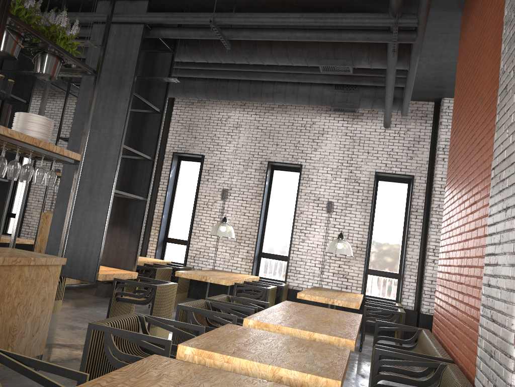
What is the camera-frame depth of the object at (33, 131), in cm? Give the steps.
Opposite edges: (12, 129), (53, 127)
Real size parallel to the image plane ≈ 38.6 cm
Apparent size = sqrt((53 - 12)^2 + (129 - 127)^2) = 41 px
Focal length ≈ 450 px
Depth = focal length * real size / apparent size = 450 * 38.6 / 41 = 423.7 cm
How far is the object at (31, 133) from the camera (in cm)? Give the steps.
Opposite edges: (12, 129), (51, 132)
Real size parallel to the image plane ≈ 36.9 cm
Apparent size = sqrt((51 - 12)^2 + (132 - 129)^2) = 39 px
Depth = focal length * real size / apparent size = 450 * 36.9 / 39 = 425.8 cm
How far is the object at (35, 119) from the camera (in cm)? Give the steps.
Opposite edges: (12, 124), (53, 120)
Real size parallel to the image plane ≈ 37.8 cm
Apparent size = sqrt((53 - 12)^2 + (124 - 120)^2) = 41 px
Depth = focal length * real size / apparent size = 450 * 37.8 / 41 = 414.9 cm
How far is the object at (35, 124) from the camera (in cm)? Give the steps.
Opposite edges: (12, 124), (54, 123)
Real size parallel to the image plane ≈ 38.5 cm
Apparent size = sqrt((54 - 12)^2 + (124 - 123)^2) = 42 px
Depth = focal length * real size / apparent size = 450 * 38.5 / 42 = 412.5 cm
